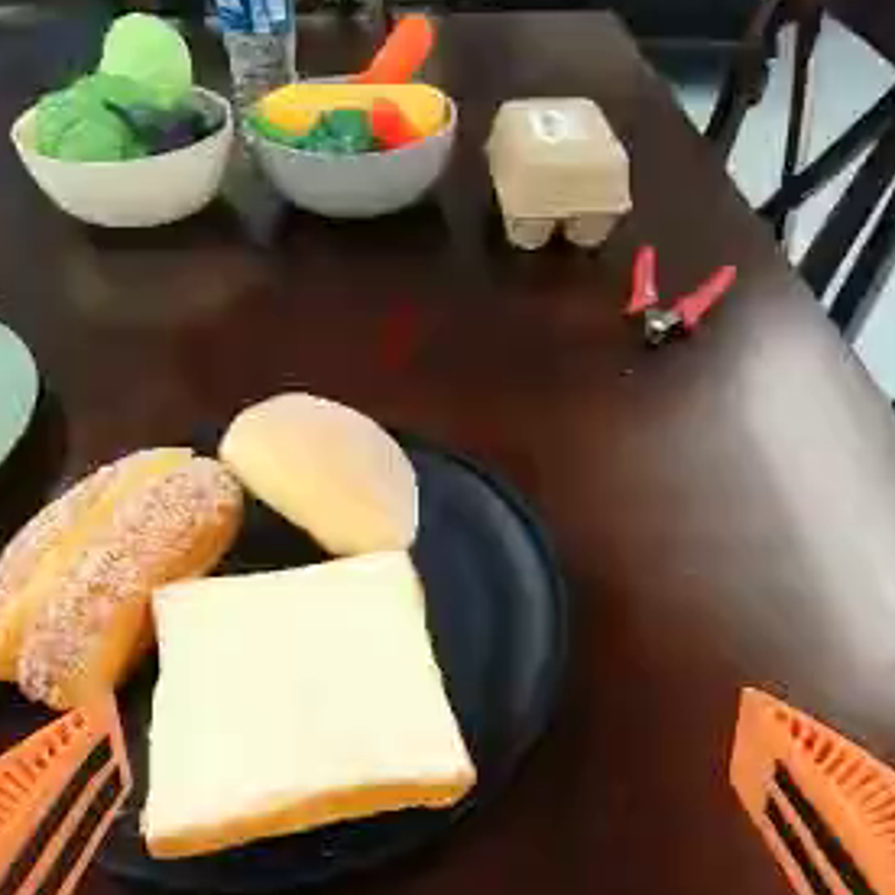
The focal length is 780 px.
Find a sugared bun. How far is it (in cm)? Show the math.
Location: (303, 452)
Edges: (292, 523), (370, 419)
Span in pixels = sqrt((370 - 292)^2 + (523 - 419)^2) = 130 px
True span ≈ 6.1 cm
Distance = focal length * true span / span in pixels = 780 * 6.1 / 130 = 36.6 cm
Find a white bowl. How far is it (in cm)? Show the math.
Location: (144, 192)
Edges: (27, 169), (227, 153)
Span in pixels = sqrt((227 - 27)^2 + (169 - 153)^2) = 201 px
True span ≈ 14.9 cm
Distance = focal length * true span / span in pixels = 780 * 14.9 / 201 = 57.8 cm
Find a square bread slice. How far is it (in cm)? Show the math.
Location: (303, 705)
Edges: (155, 725), (438, 668)
Span in pixels = sqrt((438 - 155)^2 + (725 - 668)^2) = 289 px
True span ≈ 10.6 cm
Distance = focal length * true span / span in pixels = 780 * 10.6 / 289 = 28.6 cm
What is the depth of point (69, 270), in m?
0.582
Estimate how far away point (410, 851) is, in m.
0.287
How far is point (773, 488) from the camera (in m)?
0.429
